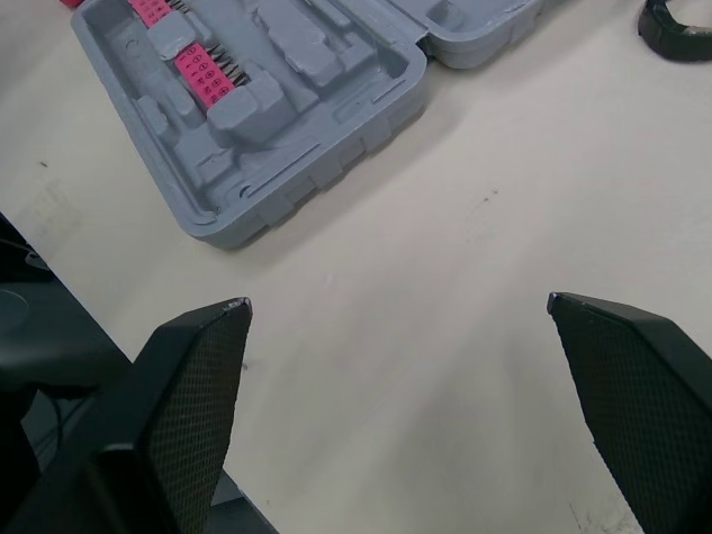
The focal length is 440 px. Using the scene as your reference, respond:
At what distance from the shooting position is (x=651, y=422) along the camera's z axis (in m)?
0.067

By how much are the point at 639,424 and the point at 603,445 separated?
1.4 centimetres

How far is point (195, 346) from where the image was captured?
70 millimetres

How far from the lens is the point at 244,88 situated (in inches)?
7.80

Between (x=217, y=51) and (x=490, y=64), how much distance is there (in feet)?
0.442

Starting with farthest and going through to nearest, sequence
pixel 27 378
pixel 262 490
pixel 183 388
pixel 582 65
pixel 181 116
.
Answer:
pixel 27 378 → pixel 181 116 → pixel 582 65 → pixel 262 490 → pixel 183 388

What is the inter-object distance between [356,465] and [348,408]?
1.8 cm

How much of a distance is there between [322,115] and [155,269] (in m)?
0.102

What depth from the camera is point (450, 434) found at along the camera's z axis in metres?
0.140

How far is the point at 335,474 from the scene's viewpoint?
0.144 m

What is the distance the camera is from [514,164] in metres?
0.173

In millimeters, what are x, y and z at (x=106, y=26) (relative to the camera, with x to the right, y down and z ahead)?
(-149, -143, 261)

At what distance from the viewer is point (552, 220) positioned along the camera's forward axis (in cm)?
16.0

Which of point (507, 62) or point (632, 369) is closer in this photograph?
point (632, 369)

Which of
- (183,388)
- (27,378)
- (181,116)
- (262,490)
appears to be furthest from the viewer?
(27,378)

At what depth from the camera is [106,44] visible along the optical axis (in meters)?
0.255

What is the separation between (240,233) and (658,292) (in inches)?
5.85

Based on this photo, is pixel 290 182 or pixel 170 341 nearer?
pixel 170 341

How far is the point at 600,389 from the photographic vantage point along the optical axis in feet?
0.270

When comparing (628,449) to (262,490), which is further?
(262,490)

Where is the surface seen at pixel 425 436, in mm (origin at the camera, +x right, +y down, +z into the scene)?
(22, 55, 142)

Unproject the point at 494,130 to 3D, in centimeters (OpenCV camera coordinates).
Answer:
(5.7, -5.6, 18.1)

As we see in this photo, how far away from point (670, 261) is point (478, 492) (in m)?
0.098
